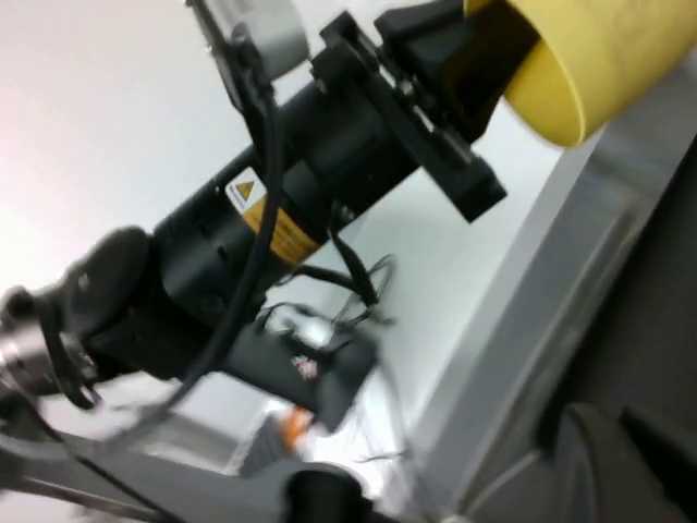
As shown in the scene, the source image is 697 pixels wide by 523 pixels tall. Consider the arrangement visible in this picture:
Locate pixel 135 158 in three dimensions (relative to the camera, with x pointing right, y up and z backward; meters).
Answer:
(-0.394, 0.215, -1.277)

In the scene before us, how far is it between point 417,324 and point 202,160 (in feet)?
2.095

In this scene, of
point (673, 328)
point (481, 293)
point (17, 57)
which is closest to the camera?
point (673, 328)

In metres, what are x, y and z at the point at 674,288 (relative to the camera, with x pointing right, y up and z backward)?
(0.311, -0.017, -0.616)

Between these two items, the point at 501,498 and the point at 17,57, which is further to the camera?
the point at 17,57

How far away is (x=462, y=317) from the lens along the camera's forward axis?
79.5cm

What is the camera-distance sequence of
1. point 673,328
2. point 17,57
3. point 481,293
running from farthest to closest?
point 17,57 → point 481,293 → point 673,328

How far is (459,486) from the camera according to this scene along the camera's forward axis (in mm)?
729

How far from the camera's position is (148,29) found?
1226mm

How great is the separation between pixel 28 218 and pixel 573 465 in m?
1.319

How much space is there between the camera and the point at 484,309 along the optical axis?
0.780 metres

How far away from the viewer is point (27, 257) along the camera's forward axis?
4.186 ft

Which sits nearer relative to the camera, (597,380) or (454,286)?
(597,380)

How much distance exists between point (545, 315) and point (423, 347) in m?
0.157

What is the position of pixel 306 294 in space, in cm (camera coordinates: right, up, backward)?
(-6.8, -5.2, -135.8)

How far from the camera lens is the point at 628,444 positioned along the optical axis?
0.096 metres

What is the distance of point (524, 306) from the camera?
2.500 ft

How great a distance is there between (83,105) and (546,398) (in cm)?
98.2

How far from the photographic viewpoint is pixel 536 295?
0.767 metres

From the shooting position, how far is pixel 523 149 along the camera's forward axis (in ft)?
2.837

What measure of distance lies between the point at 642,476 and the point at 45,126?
131.3cm

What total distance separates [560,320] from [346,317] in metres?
0.443
